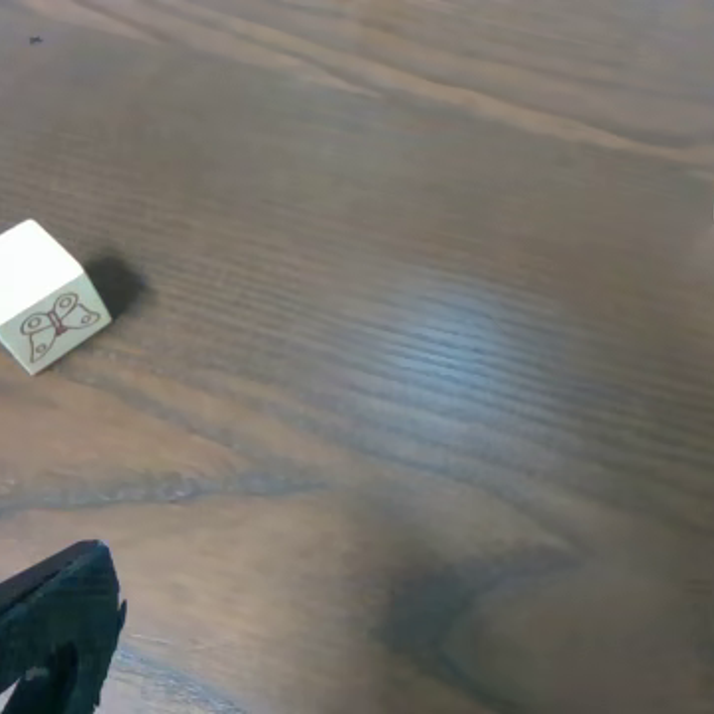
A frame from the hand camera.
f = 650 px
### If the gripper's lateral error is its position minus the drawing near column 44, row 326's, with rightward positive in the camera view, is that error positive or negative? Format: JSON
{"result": "positive"}

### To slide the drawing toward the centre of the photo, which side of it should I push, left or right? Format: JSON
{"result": "left"}

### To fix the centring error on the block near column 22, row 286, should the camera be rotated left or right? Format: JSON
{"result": "left"}

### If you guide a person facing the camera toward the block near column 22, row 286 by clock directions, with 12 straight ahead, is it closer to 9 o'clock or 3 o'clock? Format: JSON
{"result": "3 o'clock"}

